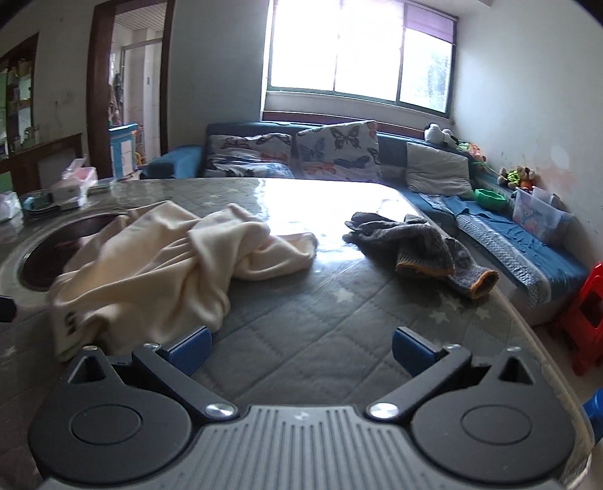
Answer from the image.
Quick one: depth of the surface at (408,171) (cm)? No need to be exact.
About 204 cm
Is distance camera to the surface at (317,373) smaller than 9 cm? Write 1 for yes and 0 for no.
0
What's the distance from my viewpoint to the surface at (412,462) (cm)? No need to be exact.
About 4 cm
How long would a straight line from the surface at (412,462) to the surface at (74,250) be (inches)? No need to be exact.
About 18 in
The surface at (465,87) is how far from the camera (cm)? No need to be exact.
About 225 cm
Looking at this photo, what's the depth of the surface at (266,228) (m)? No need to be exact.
About 0.31 m
